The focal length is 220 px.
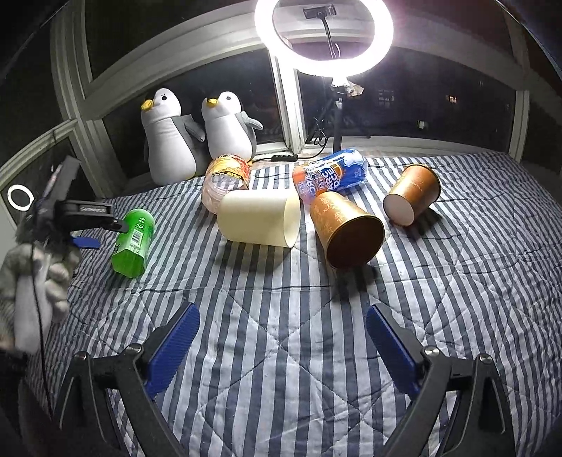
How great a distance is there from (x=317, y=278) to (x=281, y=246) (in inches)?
2.85

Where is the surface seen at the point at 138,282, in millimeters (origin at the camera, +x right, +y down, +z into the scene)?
(-229, 62, 286)

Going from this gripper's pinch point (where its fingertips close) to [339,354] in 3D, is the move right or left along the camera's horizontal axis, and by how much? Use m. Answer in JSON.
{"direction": "right", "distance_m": 0.052}

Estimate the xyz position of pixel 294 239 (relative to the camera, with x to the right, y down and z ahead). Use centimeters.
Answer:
(1.7, -0.5, 28.9)

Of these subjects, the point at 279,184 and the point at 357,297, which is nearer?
the point at 357,297

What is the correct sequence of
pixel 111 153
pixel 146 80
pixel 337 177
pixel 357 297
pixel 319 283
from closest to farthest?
1. pixel 357 297
2. pixel 319 283
3. pixel 337 177
4. pixel 146 80
5. pixel 111 153

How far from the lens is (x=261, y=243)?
0.286m

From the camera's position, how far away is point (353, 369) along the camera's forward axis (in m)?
0.164

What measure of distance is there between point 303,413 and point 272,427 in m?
0.030

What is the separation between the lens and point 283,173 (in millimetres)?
447

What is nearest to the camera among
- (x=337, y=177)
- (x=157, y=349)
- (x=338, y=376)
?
(x=157, y=349)

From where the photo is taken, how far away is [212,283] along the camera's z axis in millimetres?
265

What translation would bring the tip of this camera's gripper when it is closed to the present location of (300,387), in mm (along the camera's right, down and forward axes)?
(15, 92, 31)

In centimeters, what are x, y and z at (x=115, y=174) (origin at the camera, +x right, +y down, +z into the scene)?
(-66.1, -27.0, 63.5)

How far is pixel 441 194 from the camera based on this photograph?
1.045ft

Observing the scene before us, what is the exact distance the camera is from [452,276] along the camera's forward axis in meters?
0.206

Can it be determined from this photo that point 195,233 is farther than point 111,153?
No

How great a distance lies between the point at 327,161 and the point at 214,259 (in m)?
0.234

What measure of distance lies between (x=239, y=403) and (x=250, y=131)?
0.550 m

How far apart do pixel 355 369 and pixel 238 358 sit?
11.2 centimetres

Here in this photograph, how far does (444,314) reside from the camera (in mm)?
176

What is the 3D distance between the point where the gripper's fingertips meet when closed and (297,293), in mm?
110

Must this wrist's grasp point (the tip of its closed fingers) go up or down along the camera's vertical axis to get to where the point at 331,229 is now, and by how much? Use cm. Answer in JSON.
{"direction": "up", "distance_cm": 5.1}

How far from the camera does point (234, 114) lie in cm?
44.6

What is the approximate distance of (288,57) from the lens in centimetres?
32.8

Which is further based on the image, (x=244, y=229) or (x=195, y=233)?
(x=195, y=233)

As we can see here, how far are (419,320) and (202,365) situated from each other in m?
0.230
